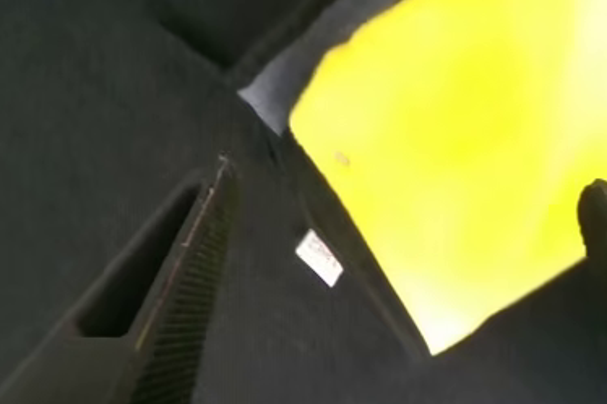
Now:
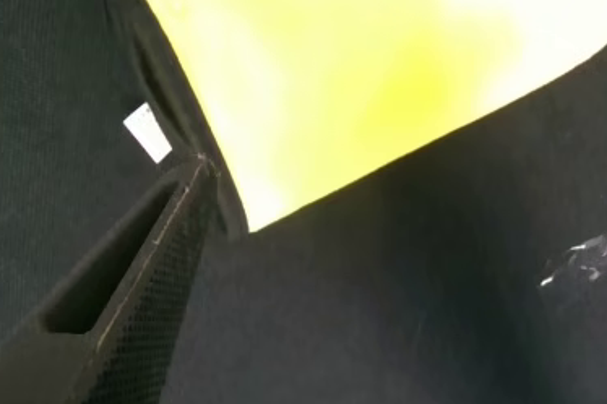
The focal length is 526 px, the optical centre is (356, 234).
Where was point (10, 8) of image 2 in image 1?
[183, 160]
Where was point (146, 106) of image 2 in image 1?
[312, 233]
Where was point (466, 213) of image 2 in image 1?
out of view
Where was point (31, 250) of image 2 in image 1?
[223, 376]
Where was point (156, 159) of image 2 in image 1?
[328, 281]
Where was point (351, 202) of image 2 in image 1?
[534, 298]
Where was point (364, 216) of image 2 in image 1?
[550, 312]
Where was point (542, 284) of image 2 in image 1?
out of view
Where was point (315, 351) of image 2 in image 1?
out of view
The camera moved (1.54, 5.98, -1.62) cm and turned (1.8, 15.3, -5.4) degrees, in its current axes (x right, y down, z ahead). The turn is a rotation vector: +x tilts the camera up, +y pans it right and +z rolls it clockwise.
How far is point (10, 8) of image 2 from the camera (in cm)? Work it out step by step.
In image 1: (183, 160)
Lens distortion: small
Corrected for the turn = (183, 160) rotated by (-1.8, -15.3, 5.4) degrees = (18, 143)
Parallax in y = 143 - 8 = 135 px
Pixels from centre = 143 - 234 = -91 px
Depth = (focal length · move down - pixels from centre · move ahead) / parallax = (526 · 5.98 - (-91) · (-1.62)) / 135 = (3145.48 - 147.42) / 135 = 2998.06 / 135 = 22.2 cm
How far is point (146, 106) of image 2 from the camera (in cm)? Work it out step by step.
In image 1: (312, 233)
Lens distortion: small
Corrected for the turn = (312, 233) rotated by (-1.8, -15.3, 5.4) degrees = (163, 239)
Parallax in y = 239 - 106 = 133 px
Pixels from centre = 239 - 234 = 5 px
Depth = (focal length · move down - pixels from centre · move ahead) / parallax = (526 · 5.98 - 5 · (-1.62)) / 133 = (3145.48 - (-8.1)) / 133 = 3153.58 / 133 = 23.7 cm
